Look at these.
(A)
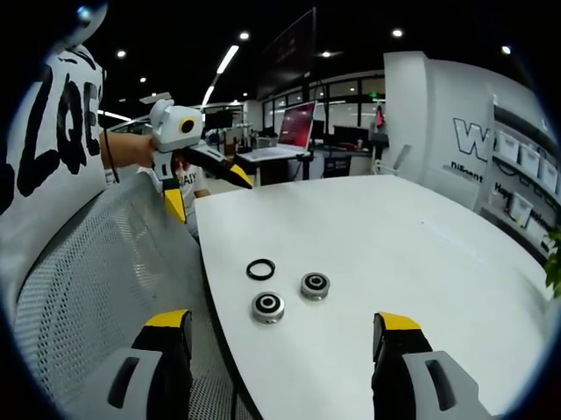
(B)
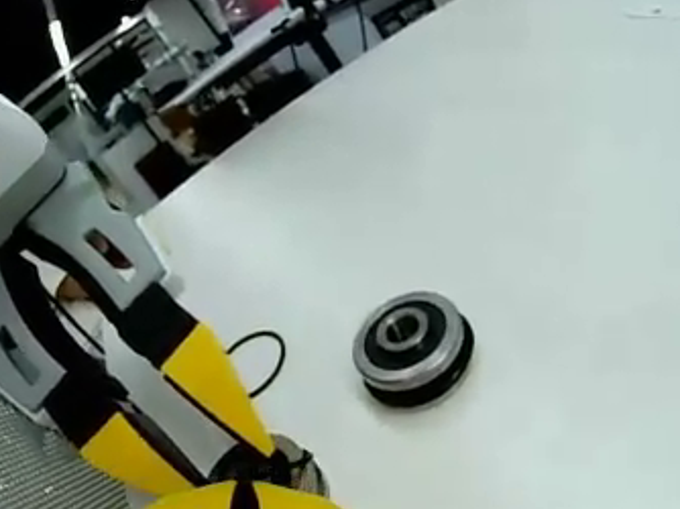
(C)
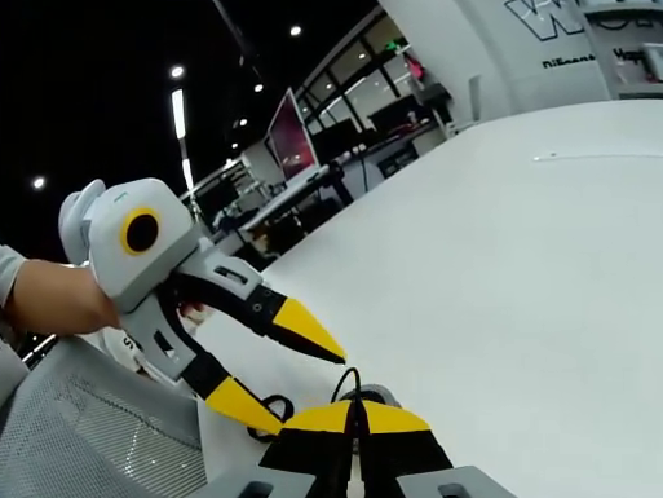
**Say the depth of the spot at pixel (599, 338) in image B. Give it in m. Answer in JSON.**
{"value_m": 0.13}

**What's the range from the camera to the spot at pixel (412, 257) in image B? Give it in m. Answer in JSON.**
{"value_m": 0.22}

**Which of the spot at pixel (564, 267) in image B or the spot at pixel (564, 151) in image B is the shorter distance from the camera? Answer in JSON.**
{"value": "spot at pixel (564, 267) in image B"}

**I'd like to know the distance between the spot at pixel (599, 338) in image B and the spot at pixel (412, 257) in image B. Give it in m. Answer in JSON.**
{"value_m": 0.11}

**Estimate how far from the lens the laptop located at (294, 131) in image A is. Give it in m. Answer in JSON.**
{"value_m": 0.80}

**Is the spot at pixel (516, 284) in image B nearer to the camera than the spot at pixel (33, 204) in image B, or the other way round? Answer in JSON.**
{"value": "spot at pixel (33, 204) in image B"}

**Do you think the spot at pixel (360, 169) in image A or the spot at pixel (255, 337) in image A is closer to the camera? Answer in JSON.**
{"value": "spot at pixel (255, 337) in image A"}

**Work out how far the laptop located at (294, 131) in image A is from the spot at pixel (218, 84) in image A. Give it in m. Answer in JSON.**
{"value_m": 4.08}

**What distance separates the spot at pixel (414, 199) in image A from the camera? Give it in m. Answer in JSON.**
{"value_m": 0.64}

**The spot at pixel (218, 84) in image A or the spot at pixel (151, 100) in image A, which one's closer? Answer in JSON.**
{"value": "spot at pixel (151, 100) in image A"}

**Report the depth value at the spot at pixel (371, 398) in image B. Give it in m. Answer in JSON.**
{"value_m": 0.16}

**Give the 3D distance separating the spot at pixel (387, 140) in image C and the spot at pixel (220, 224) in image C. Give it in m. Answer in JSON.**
{"value_m": 2.42}

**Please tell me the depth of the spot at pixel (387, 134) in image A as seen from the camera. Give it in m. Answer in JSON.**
{"value_m": 1.97}

